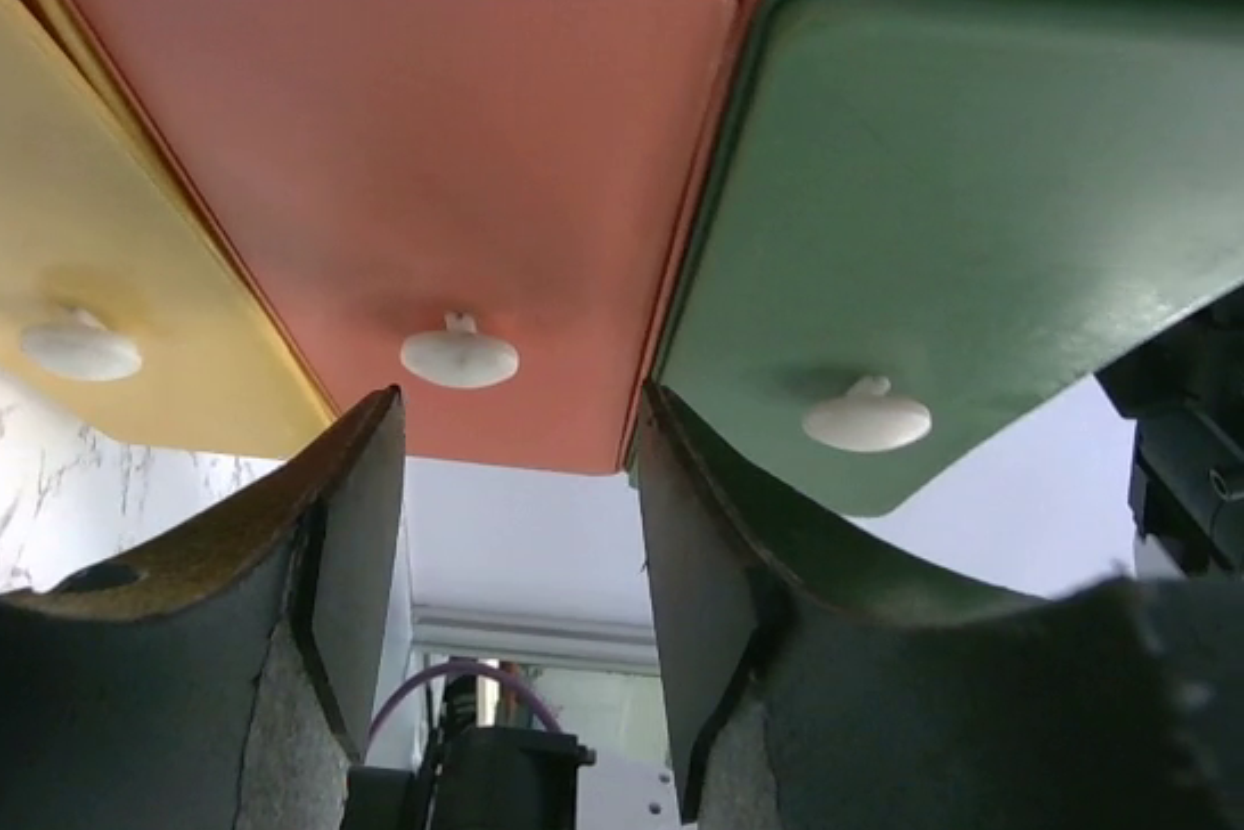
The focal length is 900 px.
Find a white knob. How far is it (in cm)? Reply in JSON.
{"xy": [866, 420], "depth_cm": 14.8}
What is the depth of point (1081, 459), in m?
0.660
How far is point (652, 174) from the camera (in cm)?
11.0
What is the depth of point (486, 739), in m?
0.434
